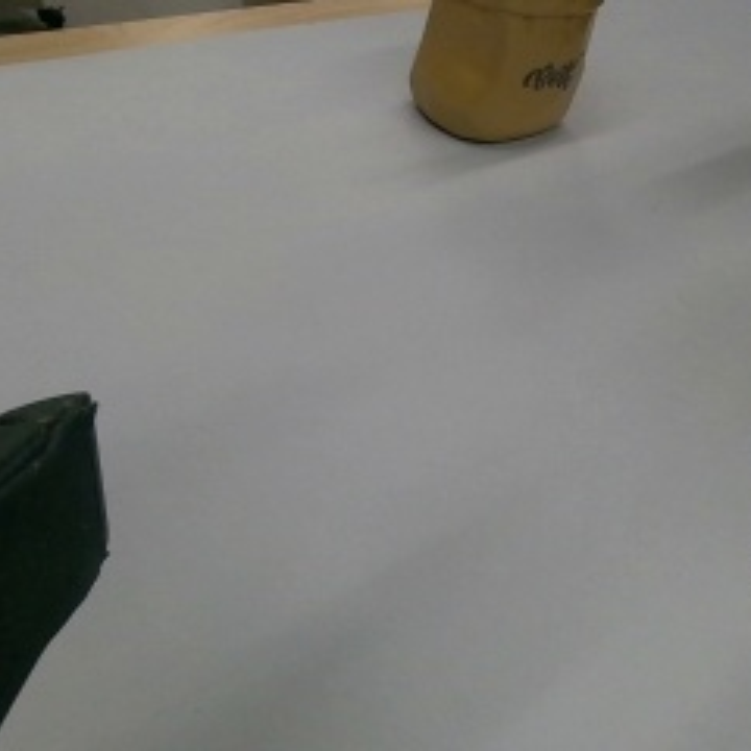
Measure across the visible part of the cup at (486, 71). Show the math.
Actual span ≈ 8.3 cm
Edges: (411, 71), (583, 71)
Span in pixels = 583 − 411 = 172 px
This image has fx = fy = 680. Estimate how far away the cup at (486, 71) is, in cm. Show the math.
Depth = focal length × actual span ÷ span in pixels = 680 × 8.3 ÷ 172 = 32.8 cm
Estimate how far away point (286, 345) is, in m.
0.219
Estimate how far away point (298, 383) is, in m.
0.208
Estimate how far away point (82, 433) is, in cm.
8.4
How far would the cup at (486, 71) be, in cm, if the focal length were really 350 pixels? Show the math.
Depth = focal length × actual span ÷ span in pixels = 350 × 8.3 ÷ 172 = 16.9 cm
